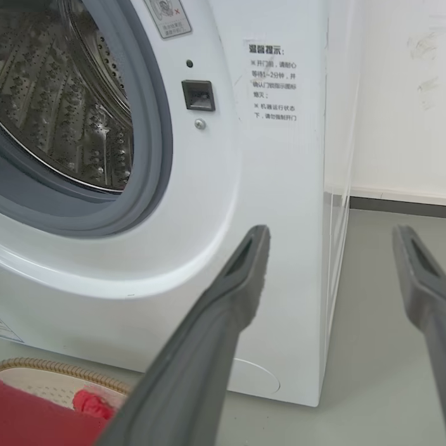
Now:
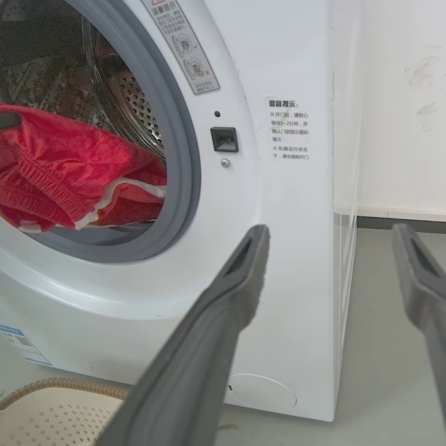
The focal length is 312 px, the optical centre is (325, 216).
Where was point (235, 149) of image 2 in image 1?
[211, 107]
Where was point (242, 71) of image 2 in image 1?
[216, 8]
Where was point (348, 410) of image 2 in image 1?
[333, 395]
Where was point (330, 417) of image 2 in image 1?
[315, 402]
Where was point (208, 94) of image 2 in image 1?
[179, 39]
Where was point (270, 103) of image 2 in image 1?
[251, 48]
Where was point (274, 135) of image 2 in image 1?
[255, 89]
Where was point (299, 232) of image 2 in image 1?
[284, 207]
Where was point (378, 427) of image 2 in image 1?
[364, 413]
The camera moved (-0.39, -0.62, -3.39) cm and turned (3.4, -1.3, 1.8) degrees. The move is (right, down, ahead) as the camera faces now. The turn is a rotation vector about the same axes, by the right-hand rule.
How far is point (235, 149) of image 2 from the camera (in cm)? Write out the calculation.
In image 1: (211, 107)
Lens distortion: small
With the camera's turn undone = (211, 107) rotated by (-3.4, 1.3, -1.8) degrees = (218, 132)
Parallax in x = 218 − 235 = -17 px
Pixels from centre = 218 − 325 = -107 px
Depth = (focal length × move right − pixels from centre × move ahead) ÷ parallax = (312 × (-0.39) − (-107) × (-3.39)) ÷ (-17) = (-121.68 − 362.73) ÷ (-17) = -484.41 ÷ (-17) = 28.5 cm
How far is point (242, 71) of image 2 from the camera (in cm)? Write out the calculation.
In image 1: (216, 8)
Lens distortion: too large to triangulate
Estimated depth ≈ 22.5 cm
